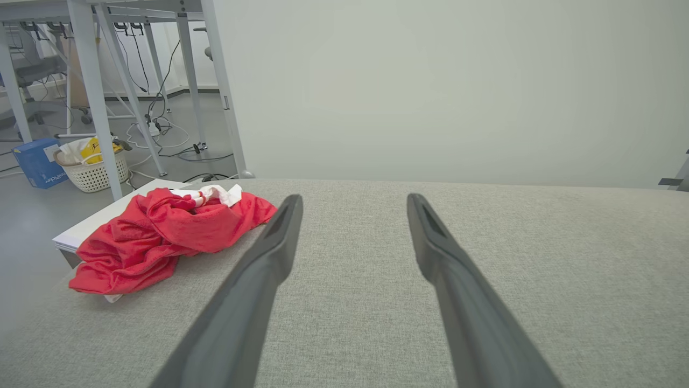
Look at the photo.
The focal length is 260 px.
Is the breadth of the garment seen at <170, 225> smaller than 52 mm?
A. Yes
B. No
B
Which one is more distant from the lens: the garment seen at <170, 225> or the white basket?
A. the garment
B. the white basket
B
